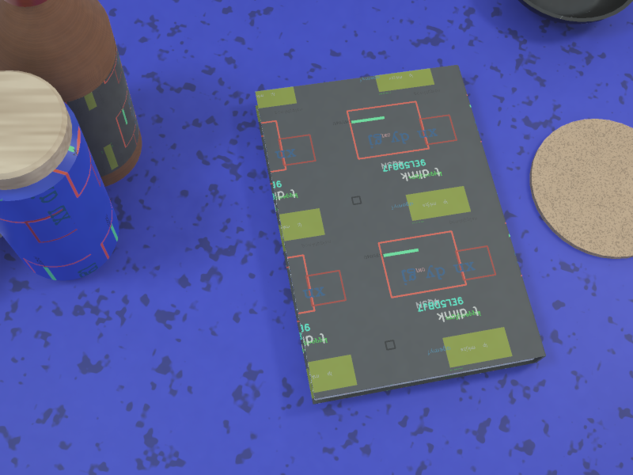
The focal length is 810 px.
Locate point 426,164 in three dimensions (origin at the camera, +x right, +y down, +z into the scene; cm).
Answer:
(7.1, -4.8, 52.7)

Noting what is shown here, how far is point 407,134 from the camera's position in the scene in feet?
1.753

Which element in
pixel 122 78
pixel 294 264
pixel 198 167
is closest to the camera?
pixel 122 78

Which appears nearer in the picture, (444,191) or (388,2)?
(444,191)

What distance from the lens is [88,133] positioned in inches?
18.21

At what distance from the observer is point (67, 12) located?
0.396m

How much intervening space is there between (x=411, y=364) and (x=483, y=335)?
49 millimetres

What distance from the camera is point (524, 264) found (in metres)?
0.527

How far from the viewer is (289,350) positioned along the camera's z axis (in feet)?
1.625

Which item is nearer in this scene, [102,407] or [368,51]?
[102,407]

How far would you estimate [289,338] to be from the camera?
0.498m

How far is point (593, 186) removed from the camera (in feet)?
1.793

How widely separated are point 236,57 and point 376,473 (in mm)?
297

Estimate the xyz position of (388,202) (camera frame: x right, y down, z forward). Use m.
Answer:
(0.046, -0.022, 0.515)

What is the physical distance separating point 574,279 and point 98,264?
303mm

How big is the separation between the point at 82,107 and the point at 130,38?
0.490 ft

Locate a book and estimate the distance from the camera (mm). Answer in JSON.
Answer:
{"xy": [392, 233], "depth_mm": 507}

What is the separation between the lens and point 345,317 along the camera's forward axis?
1.592 feet
